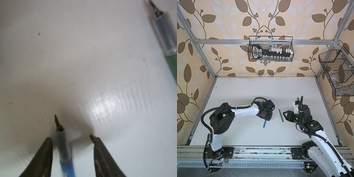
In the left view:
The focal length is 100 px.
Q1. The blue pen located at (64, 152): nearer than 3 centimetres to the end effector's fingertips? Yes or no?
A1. yes

